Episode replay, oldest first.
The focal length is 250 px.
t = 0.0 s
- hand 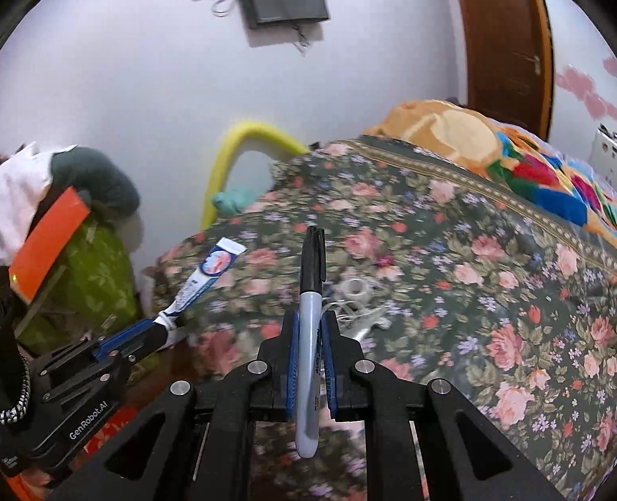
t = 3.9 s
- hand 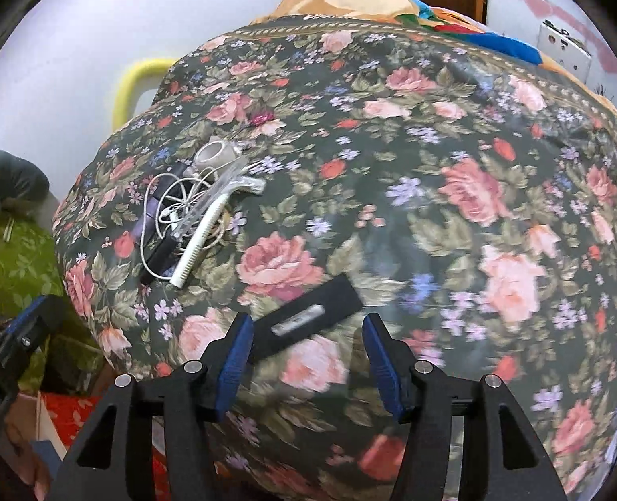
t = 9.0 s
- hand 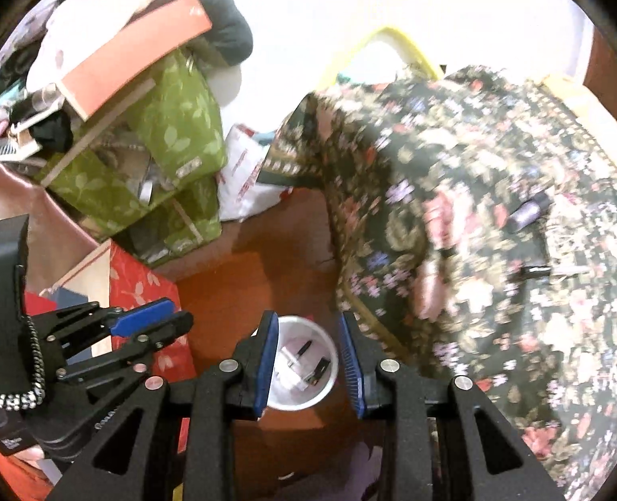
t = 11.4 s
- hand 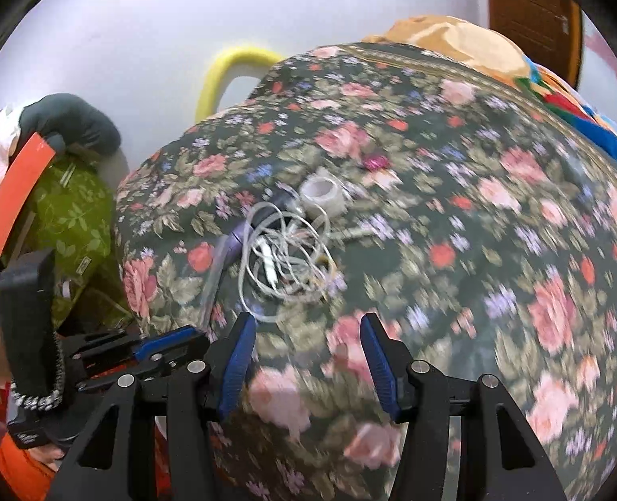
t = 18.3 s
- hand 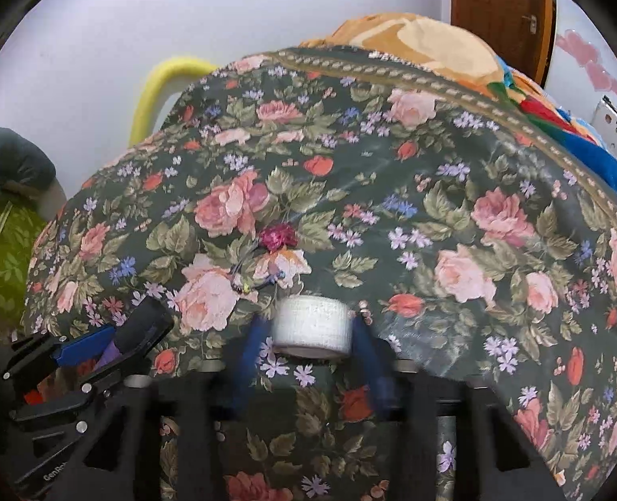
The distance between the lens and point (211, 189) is 191 millimeters.
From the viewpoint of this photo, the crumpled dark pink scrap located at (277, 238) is 174 millimeters away.
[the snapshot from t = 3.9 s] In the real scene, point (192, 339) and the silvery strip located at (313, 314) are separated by 83 millimeters, point to point.
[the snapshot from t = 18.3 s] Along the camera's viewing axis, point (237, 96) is 283 millimeters out.
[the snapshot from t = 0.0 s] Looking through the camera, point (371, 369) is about 72 millimeters away.
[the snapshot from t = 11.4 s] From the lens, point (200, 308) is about 195 millimeters away.
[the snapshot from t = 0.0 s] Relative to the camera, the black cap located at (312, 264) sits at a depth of 141 millimeters.
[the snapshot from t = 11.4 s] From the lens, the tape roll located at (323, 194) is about 207 millimeters away.
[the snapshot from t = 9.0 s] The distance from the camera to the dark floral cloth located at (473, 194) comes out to 195 millimeters.
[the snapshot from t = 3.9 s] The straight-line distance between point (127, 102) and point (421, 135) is 1018 millimeters.
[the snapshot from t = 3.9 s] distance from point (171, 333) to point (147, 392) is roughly 101 millimeters
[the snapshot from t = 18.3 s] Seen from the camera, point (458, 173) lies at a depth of 171 millimeters.
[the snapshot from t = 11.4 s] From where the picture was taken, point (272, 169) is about 226 millimeters away.
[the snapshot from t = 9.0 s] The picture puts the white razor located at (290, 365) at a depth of 572 millimeters.
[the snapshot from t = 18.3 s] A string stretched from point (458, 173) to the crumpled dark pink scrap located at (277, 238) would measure 157 millimeters.
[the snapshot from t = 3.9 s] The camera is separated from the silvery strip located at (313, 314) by 139 millimeters.
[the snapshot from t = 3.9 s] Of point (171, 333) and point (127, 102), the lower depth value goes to point (171, 333).
